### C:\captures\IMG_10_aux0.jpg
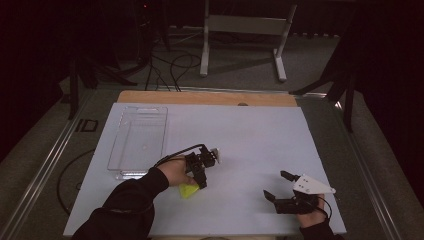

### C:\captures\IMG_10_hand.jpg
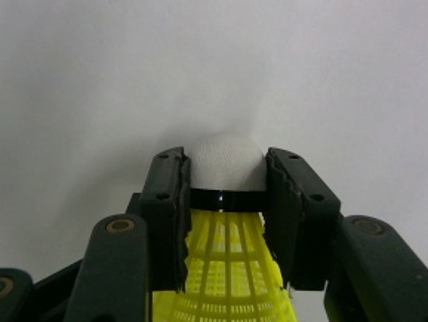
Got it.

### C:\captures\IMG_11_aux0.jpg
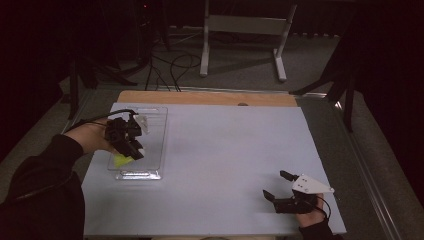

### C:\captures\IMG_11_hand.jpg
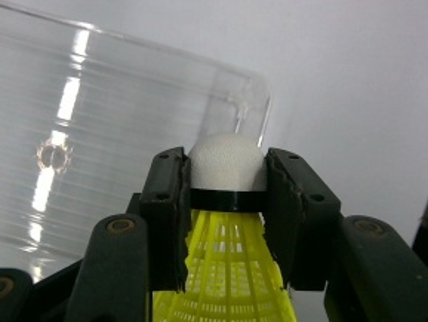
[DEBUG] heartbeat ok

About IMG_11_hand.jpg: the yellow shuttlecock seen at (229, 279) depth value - 3.8 in
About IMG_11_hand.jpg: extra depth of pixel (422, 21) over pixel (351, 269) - 7.1 in
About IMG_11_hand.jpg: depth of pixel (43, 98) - 8.8 in
